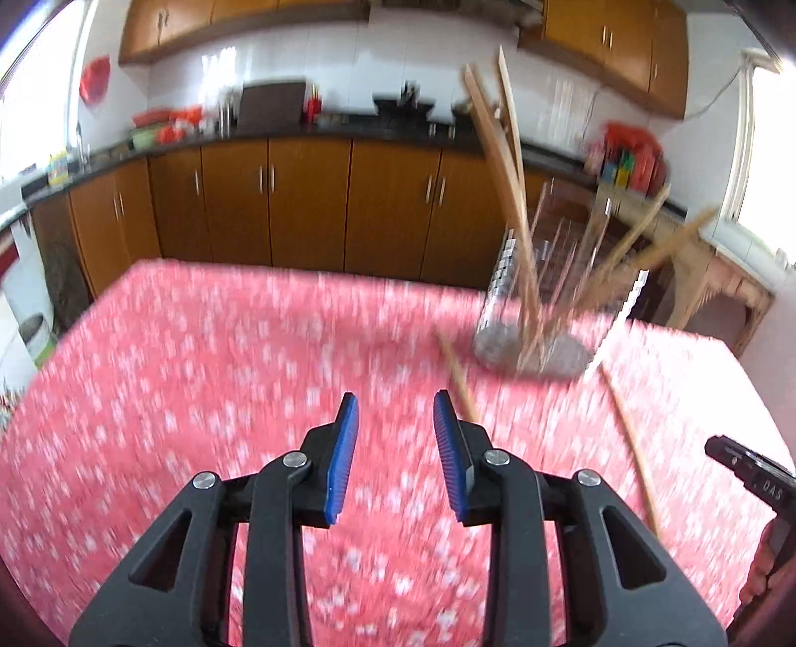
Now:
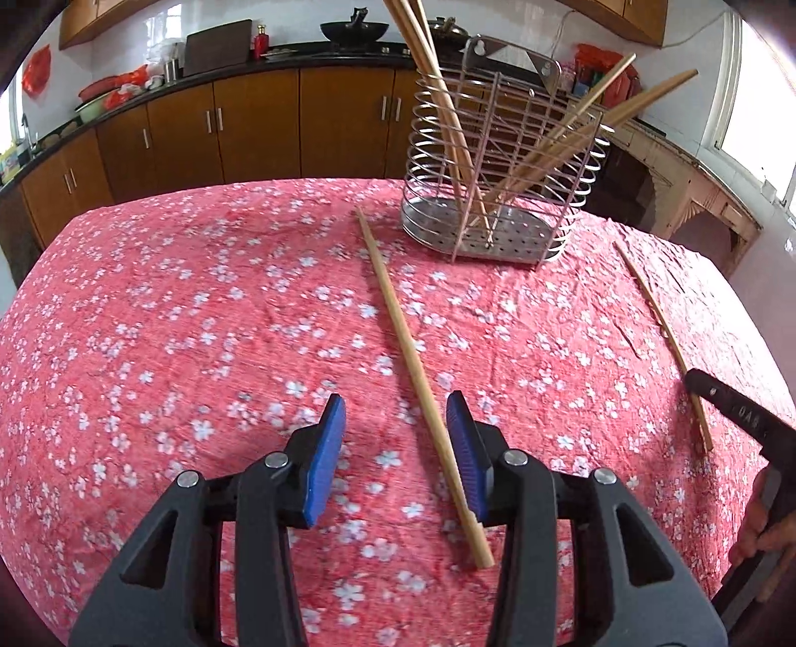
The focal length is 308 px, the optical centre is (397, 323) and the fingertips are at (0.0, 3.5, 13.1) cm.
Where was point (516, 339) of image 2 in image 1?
[558, 442]
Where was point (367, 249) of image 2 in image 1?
[450, 366]
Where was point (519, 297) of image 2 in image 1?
[561, 407]
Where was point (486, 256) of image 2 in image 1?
[538, 373]
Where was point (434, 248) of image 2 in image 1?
[501, 367]
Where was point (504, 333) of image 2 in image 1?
[550, 437]
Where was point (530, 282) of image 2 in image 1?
[570, 393]
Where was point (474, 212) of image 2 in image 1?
[535, 339]
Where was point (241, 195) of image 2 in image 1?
[328, 293]
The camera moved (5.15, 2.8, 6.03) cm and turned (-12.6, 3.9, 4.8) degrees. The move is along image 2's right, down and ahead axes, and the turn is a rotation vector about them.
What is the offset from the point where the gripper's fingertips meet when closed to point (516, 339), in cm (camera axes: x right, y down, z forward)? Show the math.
Match in image 1: (558, 442)
Lens distortion: too large to triangulate
Depth ≈ 17.9 cm
Right of the camera ≈ 7.3 cm
Down from the camera ≈ 1.0 cm
From the fingertips = (right, down, depth) − fingertips = (7.3, 1.0, 17.9) − (0.0, 3.5, 13.1) = (7.3, -2.5, 4.8) cm
If I closed now, would that point be between the fingertips? no
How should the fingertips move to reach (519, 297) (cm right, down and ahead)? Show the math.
Match in image 1: (561, 407)
Lens distortion: too large to triangulate
Depth ≈ 20.4 cm
Right of the camera ≈ 8.6 cm
Down from the camera ≈ -1.8 cm
From the fingertips = (right, down, depth) − fingertips = (8.6, -1.8, 20.4) − (0.0, 3.5, 13.1) = (8.6, -5.3, 7.3) cm
If I closed now, would that point be between the fingertips? no
